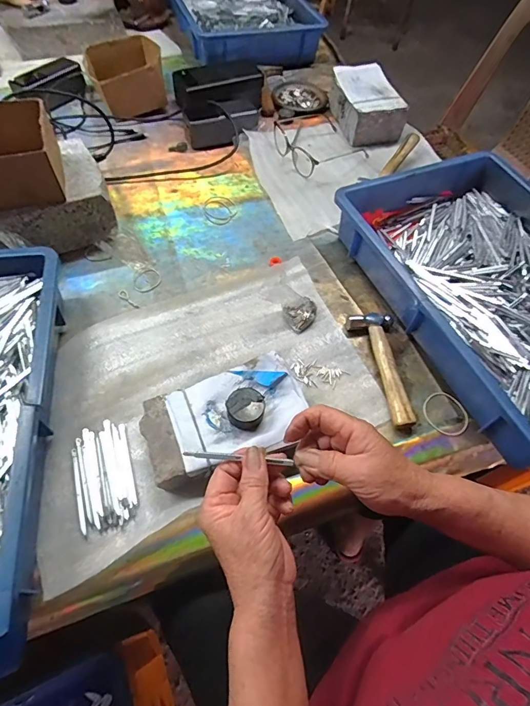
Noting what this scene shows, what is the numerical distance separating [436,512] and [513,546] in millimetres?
63

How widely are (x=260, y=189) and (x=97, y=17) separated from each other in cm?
54.6

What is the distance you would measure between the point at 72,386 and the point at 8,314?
110 mm

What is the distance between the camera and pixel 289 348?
51.0cm

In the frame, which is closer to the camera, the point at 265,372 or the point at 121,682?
the point at 265,372

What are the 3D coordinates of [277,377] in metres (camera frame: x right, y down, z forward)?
(0.014, 0.026, 0.432)

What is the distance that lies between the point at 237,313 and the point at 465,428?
0.310 metres

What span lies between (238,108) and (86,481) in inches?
25.31

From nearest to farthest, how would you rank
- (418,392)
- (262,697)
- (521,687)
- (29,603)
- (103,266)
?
(521,687) → (262,697) → (29,603) → (418,392) → (103,266)

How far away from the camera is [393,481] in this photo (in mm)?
302

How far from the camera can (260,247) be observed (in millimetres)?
601

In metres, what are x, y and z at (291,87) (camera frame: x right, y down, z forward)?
(0.053, -0.530, 0.800)

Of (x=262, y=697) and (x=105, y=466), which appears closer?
(x=262, y=697)

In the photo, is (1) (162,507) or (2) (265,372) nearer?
(1) (162,507)

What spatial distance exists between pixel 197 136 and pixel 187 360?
442 millimetres

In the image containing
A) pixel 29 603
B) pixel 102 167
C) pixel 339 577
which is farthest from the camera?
pixel 339 577

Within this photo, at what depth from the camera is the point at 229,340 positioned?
0.499 metres

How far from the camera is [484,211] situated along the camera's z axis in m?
0.609

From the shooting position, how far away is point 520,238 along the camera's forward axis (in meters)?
0.571

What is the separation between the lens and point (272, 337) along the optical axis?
51.5 cm

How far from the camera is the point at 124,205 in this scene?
0.625m

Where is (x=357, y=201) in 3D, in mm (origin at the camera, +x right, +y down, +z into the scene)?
(132, -217, 575)

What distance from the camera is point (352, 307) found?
1.799 feet
